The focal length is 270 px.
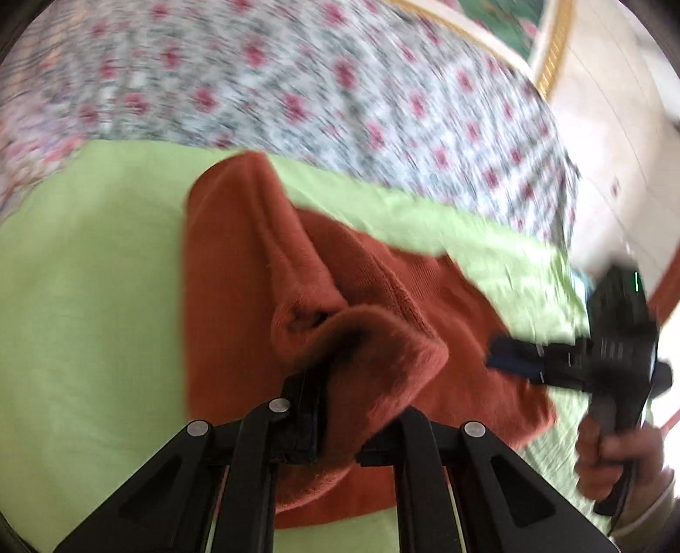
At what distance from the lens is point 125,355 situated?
0.152 meters

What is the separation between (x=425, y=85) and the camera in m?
0.375

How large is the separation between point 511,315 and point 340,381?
0.368 metres

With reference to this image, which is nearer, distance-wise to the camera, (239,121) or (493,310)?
(493,310)

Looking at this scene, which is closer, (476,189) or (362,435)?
(362,435)

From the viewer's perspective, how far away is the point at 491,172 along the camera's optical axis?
19.54 inches

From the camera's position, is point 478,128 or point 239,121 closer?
point 239,121

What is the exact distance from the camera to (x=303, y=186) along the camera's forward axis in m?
0.387

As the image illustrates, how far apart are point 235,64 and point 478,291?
18.72 inches

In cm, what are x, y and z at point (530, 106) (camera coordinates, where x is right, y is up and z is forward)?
(46.6, 41.9, 43.2)

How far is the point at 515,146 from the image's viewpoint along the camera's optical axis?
47.6 cm

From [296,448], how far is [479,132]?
60.5 centimetres

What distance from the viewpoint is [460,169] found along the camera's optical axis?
1.583ft

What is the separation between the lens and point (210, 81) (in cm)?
29.5

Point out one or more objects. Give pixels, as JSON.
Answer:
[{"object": "rust cloth", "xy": [263, 254]}, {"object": "green sheet", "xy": [80, 298]}]

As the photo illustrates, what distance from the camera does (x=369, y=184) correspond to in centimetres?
44.2

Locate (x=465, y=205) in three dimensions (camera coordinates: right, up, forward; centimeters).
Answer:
(26.8, 15.3, 51.6)

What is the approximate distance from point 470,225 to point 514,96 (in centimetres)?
35.3
